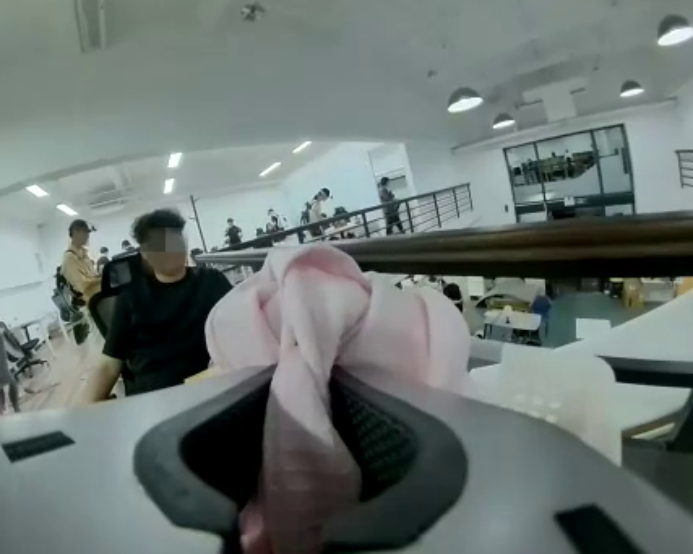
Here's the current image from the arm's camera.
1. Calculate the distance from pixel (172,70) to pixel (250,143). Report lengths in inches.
That's roughly 45.1 in.
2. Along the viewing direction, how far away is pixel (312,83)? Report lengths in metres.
Around 2.529 m.
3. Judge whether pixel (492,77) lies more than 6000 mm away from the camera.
no
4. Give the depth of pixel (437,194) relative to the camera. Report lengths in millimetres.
5085 mm from the camera.
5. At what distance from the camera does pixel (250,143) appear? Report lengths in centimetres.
232.3 cm from the camera.
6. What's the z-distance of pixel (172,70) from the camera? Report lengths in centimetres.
149.4 cm, roughly.
